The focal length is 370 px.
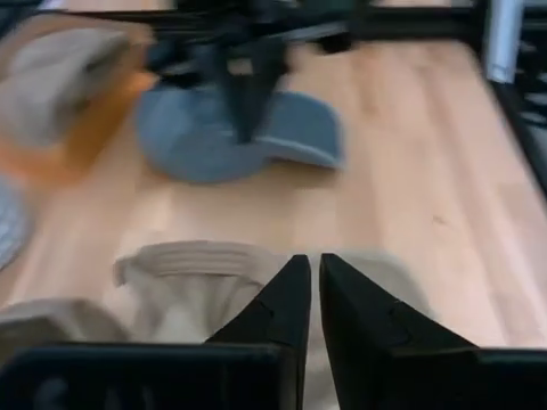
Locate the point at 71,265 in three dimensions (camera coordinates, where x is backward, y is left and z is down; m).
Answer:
(-0.380, 0.211, 0.063)

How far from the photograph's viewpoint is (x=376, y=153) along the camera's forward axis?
1.535ft

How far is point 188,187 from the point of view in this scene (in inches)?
17.47

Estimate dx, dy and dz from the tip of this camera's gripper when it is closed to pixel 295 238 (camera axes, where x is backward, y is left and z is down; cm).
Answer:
(-28.4, -1.4, 1.6)

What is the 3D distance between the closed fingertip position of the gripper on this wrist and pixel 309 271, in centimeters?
1.5

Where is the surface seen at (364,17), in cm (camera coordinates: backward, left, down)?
(-63.3, -15.5, -32.2)

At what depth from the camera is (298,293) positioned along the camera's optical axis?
78 millimetres

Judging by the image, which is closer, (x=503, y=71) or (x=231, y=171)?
(x=231, y=171)

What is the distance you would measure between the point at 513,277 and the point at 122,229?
0.41m

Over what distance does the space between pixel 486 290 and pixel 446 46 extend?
0.45 metres

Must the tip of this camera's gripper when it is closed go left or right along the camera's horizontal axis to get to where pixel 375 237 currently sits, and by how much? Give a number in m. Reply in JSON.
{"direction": "right", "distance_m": 0.099}

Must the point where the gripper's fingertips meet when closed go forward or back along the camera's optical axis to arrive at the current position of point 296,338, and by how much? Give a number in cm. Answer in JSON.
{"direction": "back", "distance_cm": 5.1}

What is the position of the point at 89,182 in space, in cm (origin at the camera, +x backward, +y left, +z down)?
(-45.1, 22.6, -2.7)

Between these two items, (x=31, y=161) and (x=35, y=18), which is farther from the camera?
(x=35, y=18)

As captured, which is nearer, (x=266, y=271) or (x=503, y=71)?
(x=266, y=271)

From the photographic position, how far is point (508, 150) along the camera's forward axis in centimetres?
47.7

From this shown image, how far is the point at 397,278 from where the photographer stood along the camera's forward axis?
14.03 inches

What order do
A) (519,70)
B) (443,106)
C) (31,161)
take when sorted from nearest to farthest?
(31,161) → (443,106) → (519,70)

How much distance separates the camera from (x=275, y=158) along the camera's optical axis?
465mm

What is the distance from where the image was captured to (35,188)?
44.5cm

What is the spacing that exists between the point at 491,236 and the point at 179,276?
1.087 ft

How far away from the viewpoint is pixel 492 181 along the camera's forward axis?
0.45 metres

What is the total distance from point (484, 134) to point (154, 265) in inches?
17.70

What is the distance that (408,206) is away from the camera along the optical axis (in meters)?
0.42

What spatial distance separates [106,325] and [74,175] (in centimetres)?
21.1

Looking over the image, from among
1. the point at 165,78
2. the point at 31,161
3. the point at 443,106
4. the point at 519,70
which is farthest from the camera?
the point at 519,70

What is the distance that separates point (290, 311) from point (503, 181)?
0.47 meters
